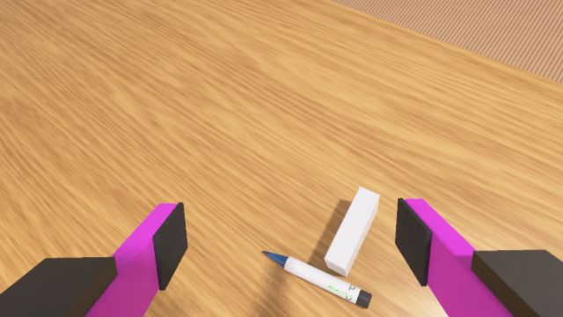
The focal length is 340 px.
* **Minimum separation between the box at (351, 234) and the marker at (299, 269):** 0.4 cm
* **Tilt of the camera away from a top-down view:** 29°
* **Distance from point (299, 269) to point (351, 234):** 6.5 cm
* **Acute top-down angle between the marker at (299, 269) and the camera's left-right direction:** 26°
